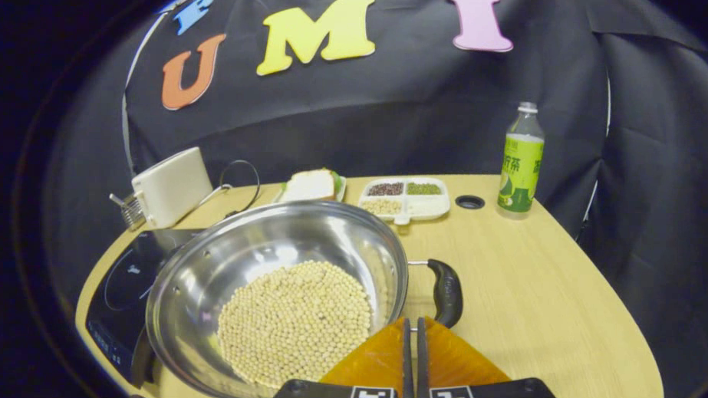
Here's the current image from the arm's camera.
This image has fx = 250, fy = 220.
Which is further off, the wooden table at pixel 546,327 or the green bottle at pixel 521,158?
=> the green bottle
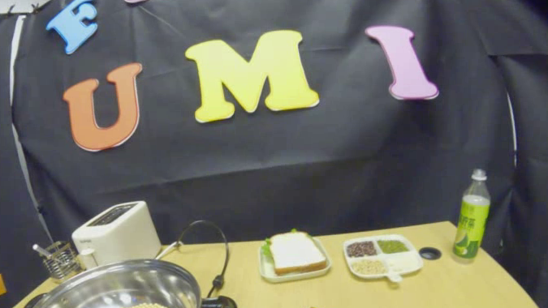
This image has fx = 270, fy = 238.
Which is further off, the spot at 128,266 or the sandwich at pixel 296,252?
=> the sandwich at pixel 296,252
